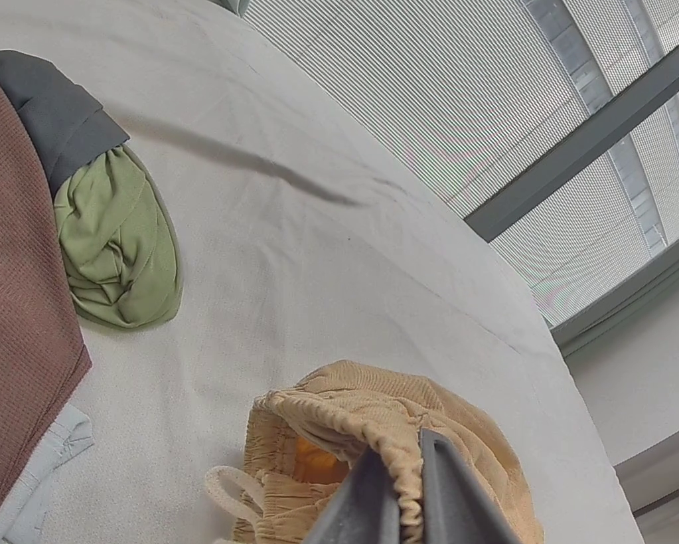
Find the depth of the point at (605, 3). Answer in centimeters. approx. 82.5 cm
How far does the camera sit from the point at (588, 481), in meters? approx. 0.589 m
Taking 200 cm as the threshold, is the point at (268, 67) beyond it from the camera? nope
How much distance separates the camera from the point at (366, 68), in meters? approx. 1.045 m
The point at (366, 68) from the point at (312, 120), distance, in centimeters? approx. 47.2 cm
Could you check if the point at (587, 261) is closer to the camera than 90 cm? nope
